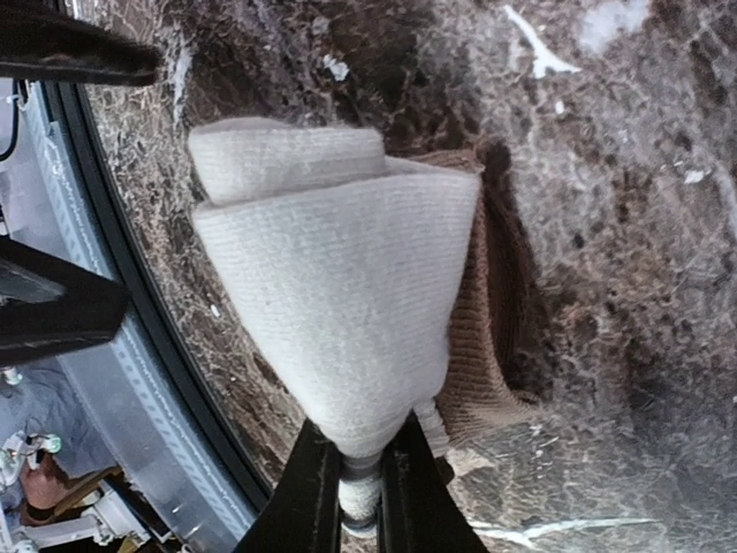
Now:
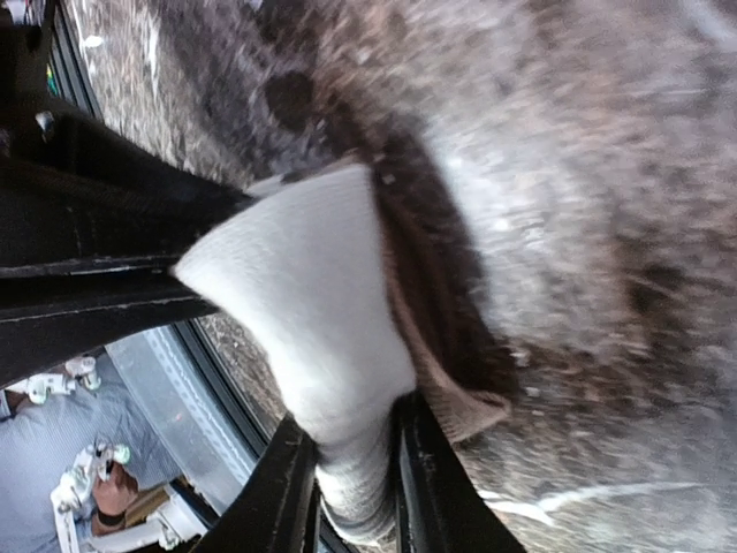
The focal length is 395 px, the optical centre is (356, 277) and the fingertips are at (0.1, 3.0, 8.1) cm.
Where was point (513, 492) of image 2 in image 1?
[504, 523]
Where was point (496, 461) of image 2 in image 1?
[495, 500]
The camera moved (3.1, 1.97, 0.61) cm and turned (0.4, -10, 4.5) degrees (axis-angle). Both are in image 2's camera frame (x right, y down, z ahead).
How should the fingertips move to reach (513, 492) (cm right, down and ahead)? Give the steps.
Match in image 1: (504, 523)
Lens distortion: too large to triangulate
Estimated depth ≈ 9.1 cm
Right of the camera ≈ 4.3 cm
Down from the camera ≈ 5.9 cm
From the fingertips = (right, down, depth) - fingertips = (4.3, 5.9, 9.1) - (0.1, 3.0, 8.1) = (4.2, 2.9, 1.0) cm
Would closing now pinch that exact spot? no
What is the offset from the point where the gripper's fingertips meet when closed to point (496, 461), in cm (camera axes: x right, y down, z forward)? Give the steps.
Match in image 1: (495, 500)
Lens distortion: too large to triangulate
Estimated depth ≈ 9.0 cm
Right of the camera ≈ 3.6 cm
Down from the camera ≈ 4.7 cm
From the fingertips = (right, down, depth) - fingertips = (3.6, 4.7, 9.0) - (0.1, 3.0, 8.1) = (3.5, 1.7, 0.9) cm
Would closing now pinch that exact spot? no
